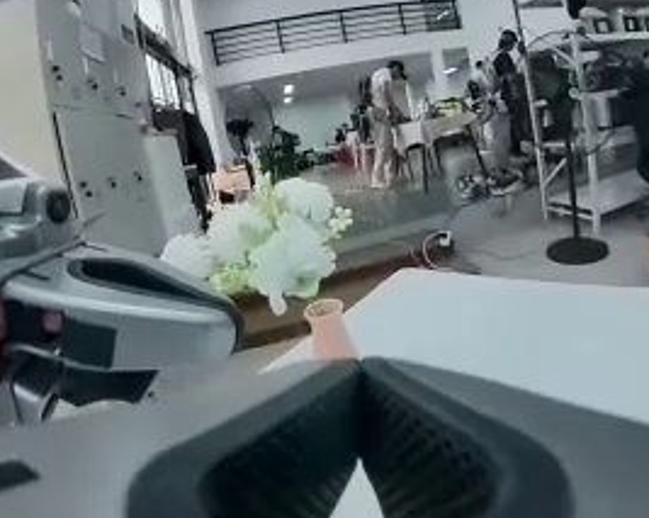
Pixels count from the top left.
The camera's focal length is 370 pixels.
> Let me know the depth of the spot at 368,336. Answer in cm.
About 62.9 centimetres.
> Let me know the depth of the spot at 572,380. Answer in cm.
About 40.3 centimetres.
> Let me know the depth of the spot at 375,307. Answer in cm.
About 71.8 centimetres.
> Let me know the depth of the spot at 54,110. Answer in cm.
About 113.7 centimetres.
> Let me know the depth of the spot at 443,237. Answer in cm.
About 247.2 centimetres.
